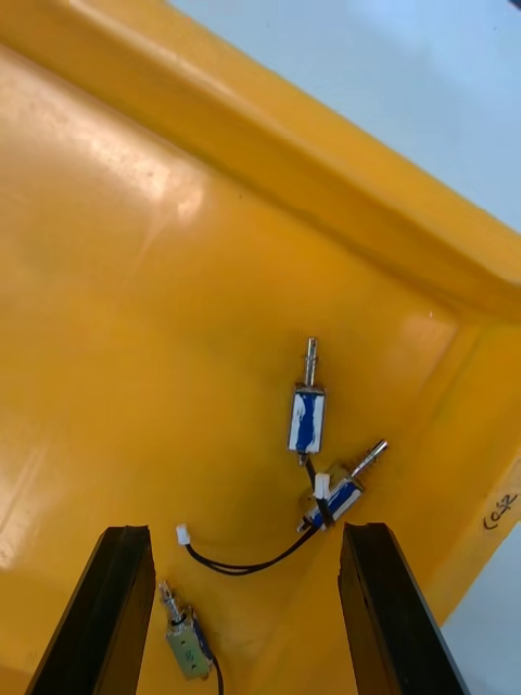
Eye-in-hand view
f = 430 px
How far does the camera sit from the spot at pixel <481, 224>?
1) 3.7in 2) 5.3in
2)
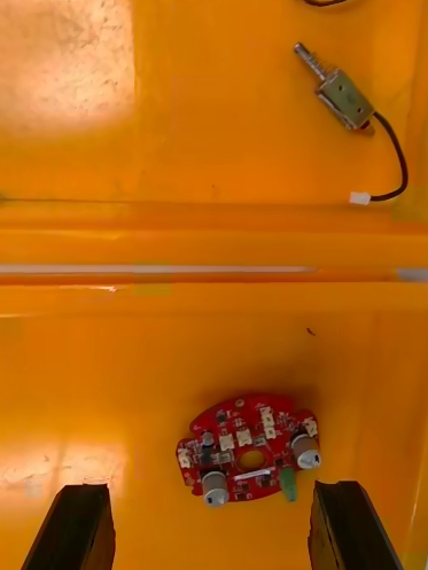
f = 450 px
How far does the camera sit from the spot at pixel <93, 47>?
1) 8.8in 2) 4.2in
1)
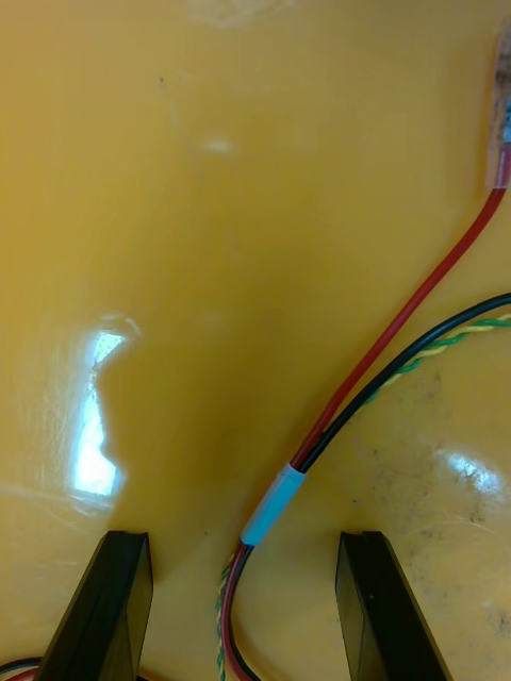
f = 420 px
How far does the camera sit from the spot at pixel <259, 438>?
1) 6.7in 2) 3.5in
2)
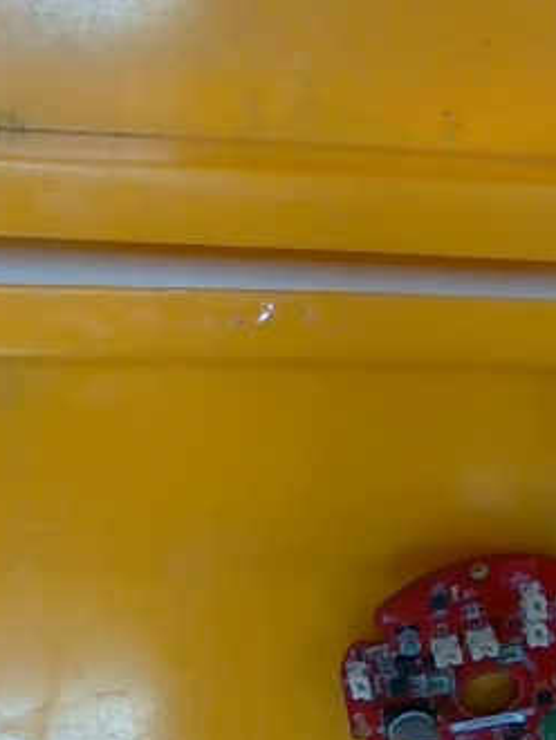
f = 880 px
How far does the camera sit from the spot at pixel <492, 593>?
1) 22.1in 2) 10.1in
2)
